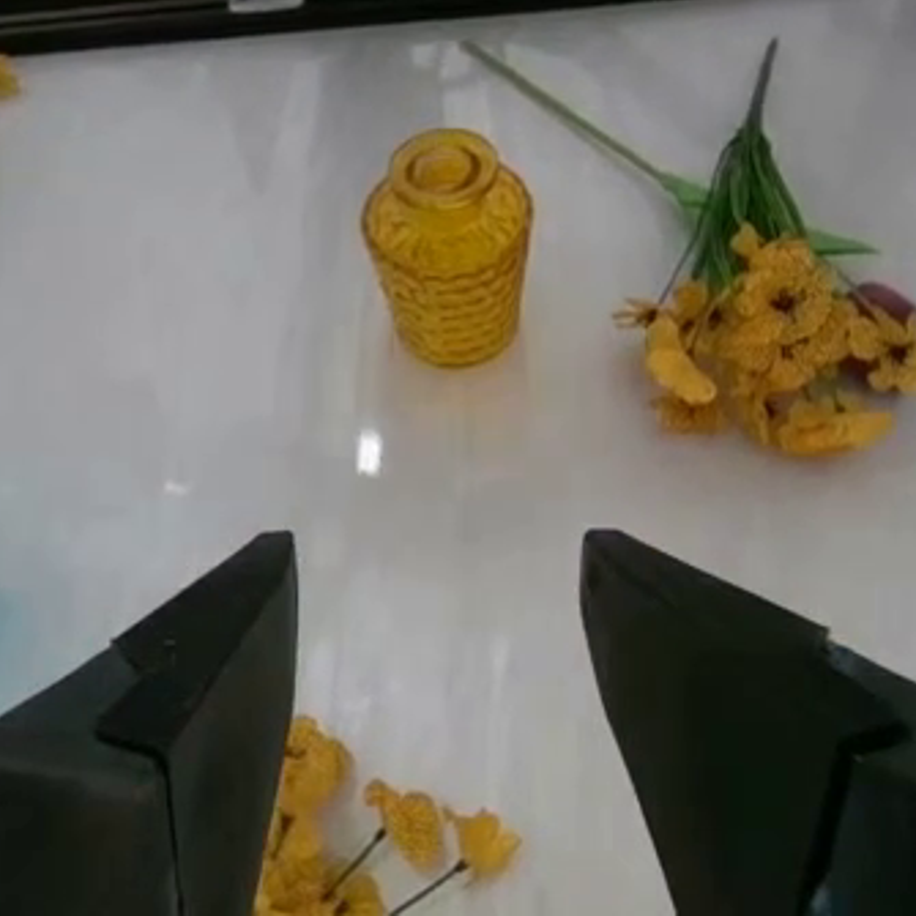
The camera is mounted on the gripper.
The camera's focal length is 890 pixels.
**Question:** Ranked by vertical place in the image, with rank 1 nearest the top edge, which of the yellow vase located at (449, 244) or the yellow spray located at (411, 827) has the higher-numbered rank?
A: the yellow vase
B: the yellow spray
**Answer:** B: the yellow spray

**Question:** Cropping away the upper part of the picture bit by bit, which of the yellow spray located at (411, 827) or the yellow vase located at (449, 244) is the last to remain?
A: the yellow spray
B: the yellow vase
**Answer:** A: the yellow spray

